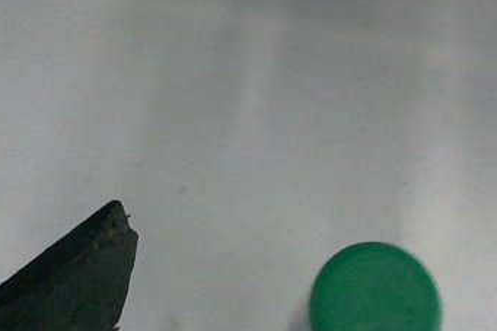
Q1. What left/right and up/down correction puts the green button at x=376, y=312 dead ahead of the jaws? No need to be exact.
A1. 5 mm to the right, then 60 mm down.

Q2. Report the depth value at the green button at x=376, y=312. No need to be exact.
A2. 158 mm.

